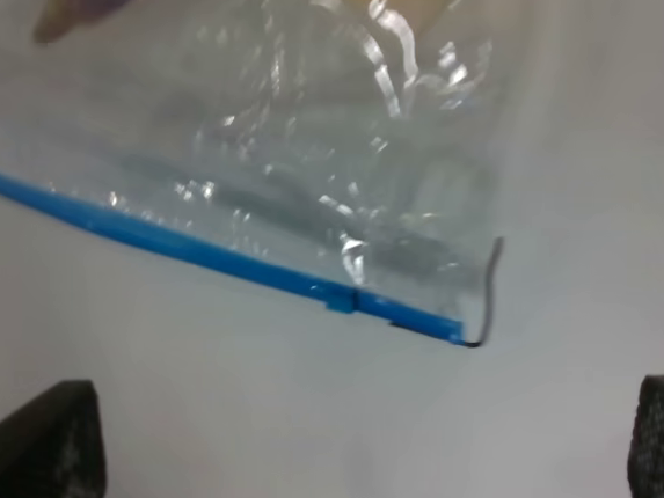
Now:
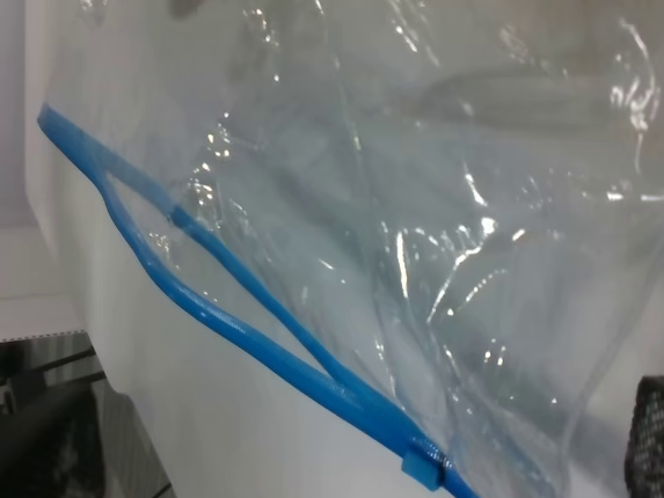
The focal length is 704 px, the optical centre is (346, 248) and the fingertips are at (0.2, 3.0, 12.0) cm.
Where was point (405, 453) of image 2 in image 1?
[326, 298]
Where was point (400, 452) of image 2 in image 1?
[322, 298]
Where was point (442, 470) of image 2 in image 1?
[355, 298]
